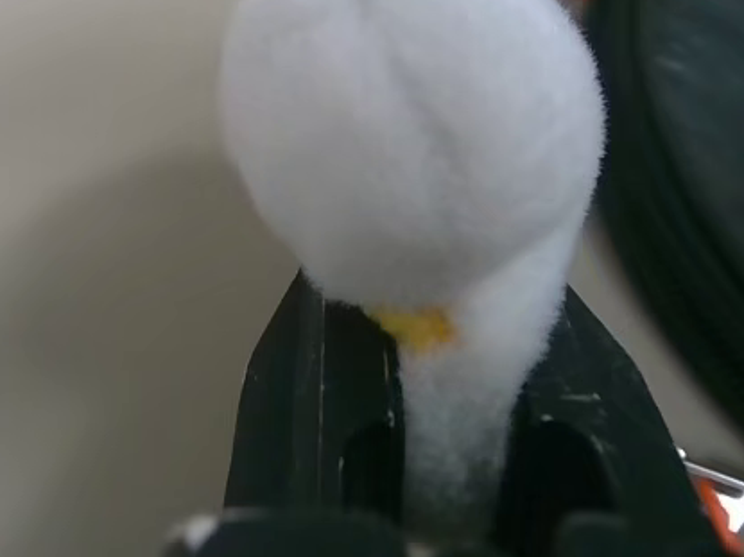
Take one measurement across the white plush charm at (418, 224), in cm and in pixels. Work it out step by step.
Actual span: about 2.9 cm
Endpoints: (309, 277), (603, 135)
Span in the image = sqrt((603 - 309)^2 + (277 - 135)^2) = 326 px
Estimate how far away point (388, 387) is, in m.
0.062
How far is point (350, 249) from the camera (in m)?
0.061
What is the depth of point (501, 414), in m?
0.062
